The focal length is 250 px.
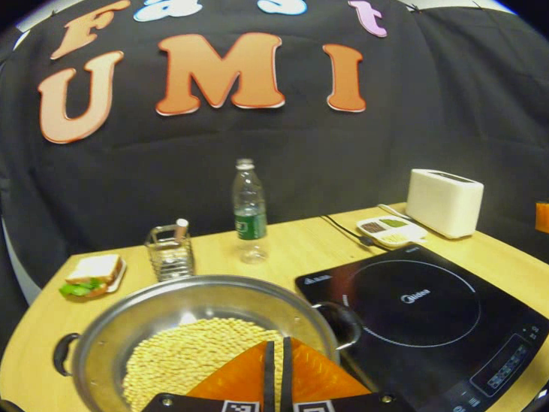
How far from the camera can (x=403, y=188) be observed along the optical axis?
0.905 m

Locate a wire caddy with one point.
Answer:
(170, 252)

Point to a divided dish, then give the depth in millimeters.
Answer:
(390, 230), 541 millimeters

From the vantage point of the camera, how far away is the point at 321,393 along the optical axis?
0.226 feet

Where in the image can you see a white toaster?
(445, 202)

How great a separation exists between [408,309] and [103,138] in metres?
0.824

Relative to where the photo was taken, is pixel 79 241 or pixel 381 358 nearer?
pixel 381 358

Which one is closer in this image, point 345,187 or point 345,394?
point 345,394

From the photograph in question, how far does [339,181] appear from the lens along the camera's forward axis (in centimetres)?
81.2

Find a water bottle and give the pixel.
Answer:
[249, 210]

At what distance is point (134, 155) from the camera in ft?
1.966

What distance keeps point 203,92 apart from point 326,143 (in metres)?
0.424

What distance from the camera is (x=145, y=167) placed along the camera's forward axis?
0.622 metres

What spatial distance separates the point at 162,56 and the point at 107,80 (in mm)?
180

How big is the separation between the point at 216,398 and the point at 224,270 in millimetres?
404

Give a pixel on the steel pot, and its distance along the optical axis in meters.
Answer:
(150, 319), 0.245 meters

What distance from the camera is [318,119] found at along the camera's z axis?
0.722m

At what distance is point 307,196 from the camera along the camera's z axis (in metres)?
0.795

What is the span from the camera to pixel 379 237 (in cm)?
50.7

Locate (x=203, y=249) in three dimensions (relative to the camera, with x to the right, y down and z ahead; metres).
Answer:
(-0.170, 0.117, 0.547)

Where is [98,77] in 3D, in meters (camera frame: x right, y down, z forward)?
(-0.508, -0.449, 0.466)

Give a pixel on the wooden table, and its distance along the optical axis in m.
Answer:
(300, 247), 0.537 m
